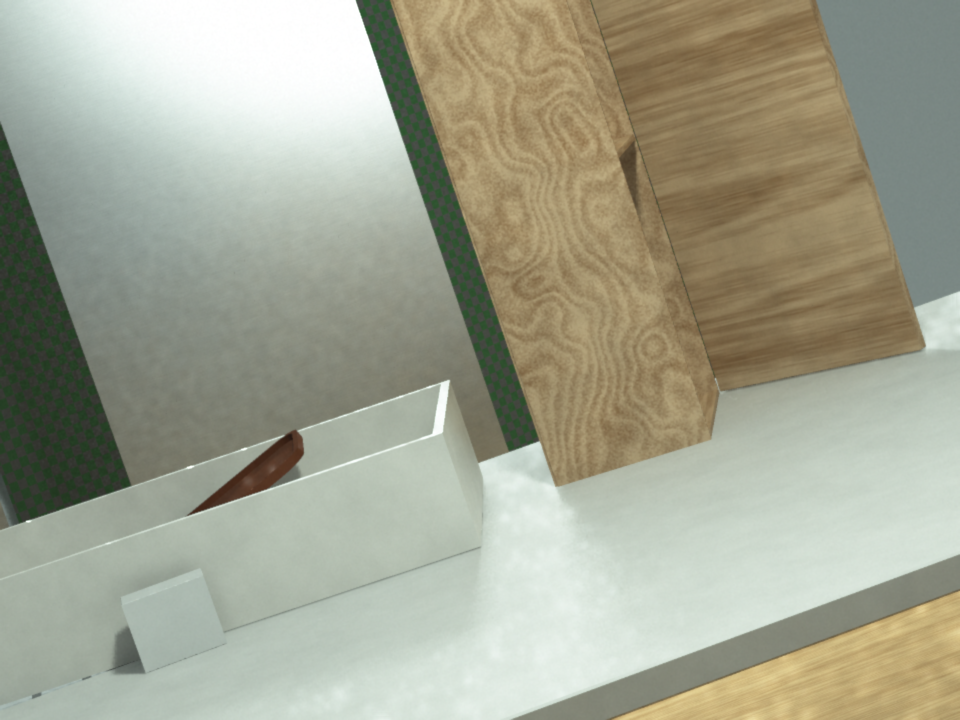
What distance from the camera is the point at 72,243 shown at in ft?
14.786

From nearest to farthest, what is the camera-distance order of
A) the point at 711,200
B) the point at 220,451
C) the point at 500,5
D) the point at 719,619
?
the point at 719,619
the point at 500,5
the point at 711,200
the point at 220,451

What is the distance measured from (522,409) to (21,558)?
3.929 meters

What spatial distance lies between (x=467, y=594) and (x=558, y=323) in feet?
1.455

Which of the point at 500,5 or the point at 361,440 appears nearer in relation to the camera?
the point at 500,5

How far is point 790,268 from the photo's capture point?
9.031 feet

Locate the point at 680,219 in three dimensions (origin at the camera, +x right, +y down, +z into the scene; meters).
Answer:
(0.230, -0.161, 2.821)

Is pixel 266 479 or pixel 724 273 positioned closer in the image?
pixel 266 479

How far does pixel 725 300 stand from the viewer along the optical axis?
110.92 inches

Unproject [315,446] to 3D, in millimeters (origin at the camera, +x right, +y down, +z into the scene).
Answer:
(-188, 99, 2816)

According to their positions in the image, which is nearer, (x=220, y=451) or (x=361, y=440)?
(x=361, y=440)

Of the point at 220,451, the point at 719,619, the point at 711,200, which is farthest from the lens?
the point at 220,451

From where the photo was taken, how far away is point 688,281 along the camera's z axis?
2.840m

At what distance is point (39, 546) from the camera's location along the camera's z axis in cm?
283.2

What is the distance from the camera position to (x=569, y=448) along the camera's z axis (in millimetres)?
2610

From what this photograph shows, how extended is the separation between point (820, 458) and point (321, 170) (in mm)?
2372

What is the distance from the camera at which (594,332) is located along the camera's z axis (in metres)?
2.587

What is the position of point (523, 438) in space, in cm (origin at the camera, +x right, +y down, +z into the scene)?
(11.9, 21.4, 669.7)

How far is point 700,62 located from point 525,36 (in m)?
0.280

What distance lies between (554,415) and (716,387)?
318mm

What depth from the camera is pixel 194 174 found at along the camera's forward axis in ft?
14.846

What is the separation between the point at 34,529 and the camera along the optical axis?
2829 mm

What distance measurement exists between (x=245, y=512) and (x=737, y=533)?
1.813 feet
